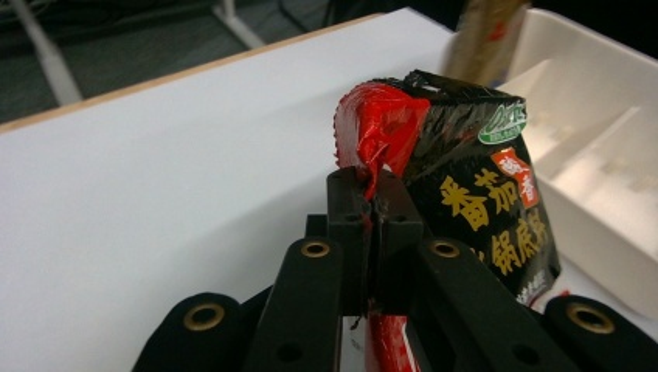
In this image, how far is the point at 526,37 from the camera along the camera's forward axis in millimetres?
294

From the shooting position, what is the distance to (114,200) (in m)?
0.23

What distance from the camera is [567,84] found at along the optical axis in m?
0.29

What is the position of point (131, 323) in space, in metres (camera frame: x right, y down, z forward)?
(-0.111, 0.076, 0.187)

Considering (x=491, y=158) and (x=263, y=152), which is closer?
(x=491, y=158)

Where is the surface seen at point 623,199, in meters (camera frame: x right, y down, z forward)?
(0.248, 0.011, 0.283)

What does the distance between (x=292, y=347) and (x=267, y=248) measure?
18.0 centimetres

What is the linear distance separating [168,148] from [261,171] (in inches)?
3.10

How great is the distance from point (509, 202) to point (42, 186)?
29.3cm

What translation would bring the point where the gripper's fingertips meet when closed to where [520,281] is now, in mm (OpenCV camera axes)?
(62, 28, 12)

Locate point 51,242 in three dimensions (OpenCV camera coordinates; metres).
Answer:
(-0.175, 0.035, 0.211)

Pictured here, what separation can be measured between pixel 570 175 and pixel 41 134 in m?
0.44

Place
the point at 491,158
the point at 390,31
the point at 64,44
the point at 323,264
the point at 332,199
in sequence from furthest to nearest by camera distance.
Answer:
1. the point at 64,44
2. the point at 390,31
3. the point at 491,158
4. the point at 332,199
5. the point at 323,264

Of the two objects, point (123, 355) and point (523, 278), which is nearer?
point (523, 278)

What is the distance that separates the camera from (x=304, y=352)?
47 mm

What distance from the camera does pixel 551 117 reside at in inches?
12.24

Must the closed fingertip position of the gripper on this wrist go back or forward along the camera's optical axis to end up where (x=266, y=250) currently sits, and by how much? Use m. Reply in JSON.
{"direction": "forward", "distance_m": 0.110}

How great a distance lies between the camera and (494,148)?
0.16 meters

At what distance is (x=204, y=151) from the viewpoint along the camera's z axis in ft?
0.89

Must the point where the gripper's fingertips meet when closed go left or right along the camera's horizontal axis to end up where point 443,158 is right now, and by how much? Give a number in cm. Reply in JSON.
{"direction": "right", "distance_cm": 3.4}

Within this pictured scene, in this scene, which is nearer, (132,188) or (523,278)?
(523,278)

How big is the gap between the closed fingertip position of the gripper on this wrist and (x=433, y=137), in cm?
3.7

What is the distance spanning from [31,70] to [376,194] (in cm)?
173.1

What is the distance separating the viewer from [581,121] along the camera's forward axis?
295 millimetres

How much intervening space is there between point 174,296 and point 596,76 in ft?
1.17

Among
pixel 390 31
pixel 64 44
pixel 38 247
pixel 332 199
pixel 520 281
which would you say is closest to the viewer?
pixel 332 199

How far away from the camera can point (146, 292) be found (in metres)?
0.20
